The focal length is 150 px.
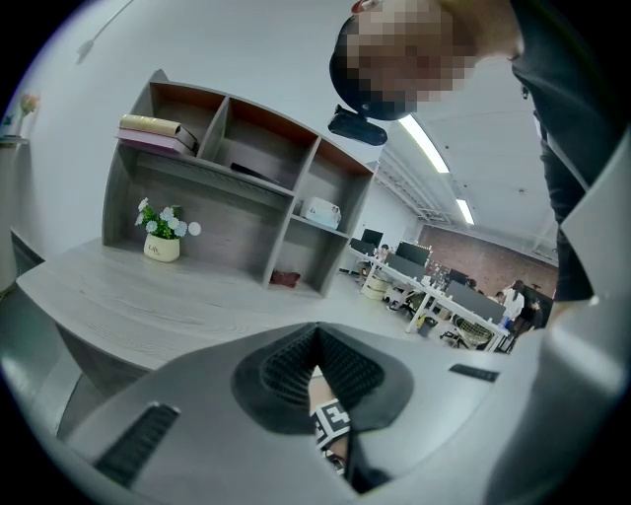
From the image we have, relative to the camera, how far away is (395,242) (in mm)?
4529

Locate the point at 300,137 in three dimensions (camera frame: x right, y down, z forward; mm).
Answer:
(-55, -390, 425)

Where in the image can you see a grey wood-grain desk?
(148, 295)

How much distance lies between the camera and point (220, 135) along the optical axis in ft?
1.13

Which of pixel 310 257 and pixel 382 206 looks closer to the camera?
pixel 310 257

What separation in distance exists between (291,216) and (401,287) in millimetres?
2920

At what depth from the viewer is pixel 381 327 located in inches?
70.75

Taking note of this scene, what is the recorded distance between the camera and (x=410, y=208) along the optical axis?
4.34 metres

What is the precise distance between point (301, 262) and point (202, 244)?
401 millimetres

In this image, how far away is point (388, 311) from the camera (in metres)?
2.42

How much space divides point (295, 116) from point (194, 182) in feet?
1.40

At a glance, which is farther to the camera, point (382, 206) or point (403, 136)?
point (382, 206)

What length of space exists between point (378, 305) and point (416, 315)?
0.79 m

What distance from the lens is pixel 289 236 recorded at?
0.59 m

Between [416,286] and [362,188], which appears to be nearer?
[362,188]

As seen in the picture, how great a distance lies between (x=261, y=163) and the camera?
1.504 ft

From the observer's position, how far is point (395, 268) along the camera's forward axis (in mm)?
2378

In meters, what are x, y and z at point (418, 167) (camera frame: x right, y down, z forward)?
(2.019, -1.702, 2.358)
